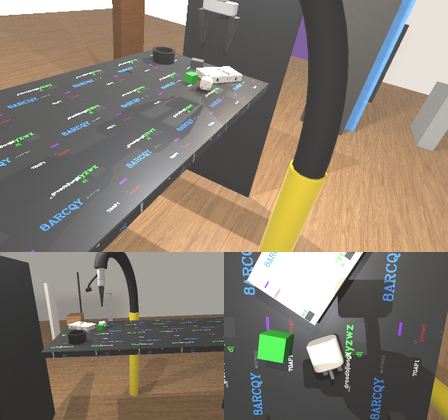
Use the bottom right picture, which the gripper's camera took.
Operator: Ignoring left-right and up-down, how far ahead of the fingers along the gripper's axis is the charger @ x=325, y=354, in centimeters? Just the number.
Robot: 10.3
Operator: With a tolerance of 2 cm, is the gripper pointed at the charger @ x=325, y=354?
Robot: yes
